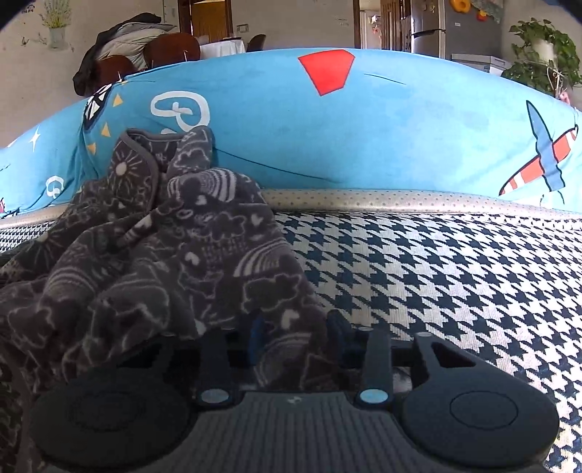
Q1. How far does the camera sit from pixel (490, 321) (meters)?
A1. That's 0.147 m.

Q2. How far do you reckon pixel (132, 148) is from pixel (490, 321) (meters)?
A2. approx 0.366 m

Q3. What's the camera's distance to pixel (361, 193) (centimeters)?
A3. Close to 26.7 cm.

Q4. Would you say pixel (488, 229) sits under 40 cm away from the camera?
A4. yep

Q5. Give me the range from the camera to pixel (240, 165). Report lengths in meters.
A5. Looks like 0.281 m.

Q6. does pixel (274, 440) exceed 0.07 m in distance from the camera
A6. nope

